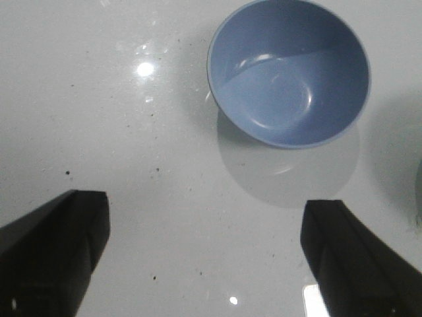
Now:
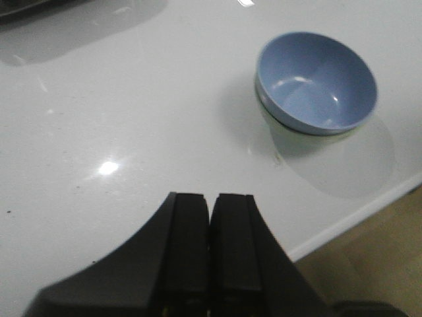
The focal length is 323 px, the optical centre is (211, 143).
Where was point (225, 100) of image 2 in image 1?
[368, 116]
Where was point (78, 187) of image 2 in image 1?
[157, 171]
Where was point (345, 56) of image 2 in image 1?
out of view
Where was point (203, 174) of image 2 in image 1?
hidden
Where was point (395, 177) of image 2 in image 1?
out of view
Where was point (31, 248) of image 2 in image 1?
hidden
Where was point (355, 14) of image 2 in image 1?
out of view
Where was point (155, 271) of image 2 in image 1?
on the gripper
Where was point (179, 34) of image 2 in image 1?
out of view
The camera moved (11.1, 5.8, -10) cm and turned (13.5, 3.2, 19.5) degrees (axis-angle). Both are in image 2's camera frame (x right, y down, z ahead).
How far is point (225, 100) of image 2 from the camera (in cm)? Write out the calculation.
In image 1: (368, 116)
Lens distortion: small
With the camera's turn undone = (368, 116) rotated by (-13.5, -3.2, -19.5) degrees = (340, 144)
Disparity in x = 340 - 225 = 115 px
Pixels from centre = 340 - 211 = 129 px
Depth = (focal length * move right - pixels from centre * move ahead) / disparity = (323 * 11.1 - 129 * (-10)) / 115 = (3585.3 - (-1290)) / 115 = 4875.3 / 115 = 42.4 cm
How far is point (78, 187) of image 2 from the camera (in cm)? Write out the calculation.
In image 1: (157, 171)
Lens distortion: small
With the camera's turn undone = (157, 171) rotated by (-13.5, -3.2, -19.5) degrees = (162, 271)
Disparity in x = 162 - 78 = 84 px
Pixels from centre = 162 - 211 = -49 px
Depth = (focal length * move right - pixels from centre * move ahead) / disparity = (323 * 11.1 - (-49) * (-10)) / 84 = (3585.3 - 490) / 84 = 3095.3 / 84 = 36.8 cm
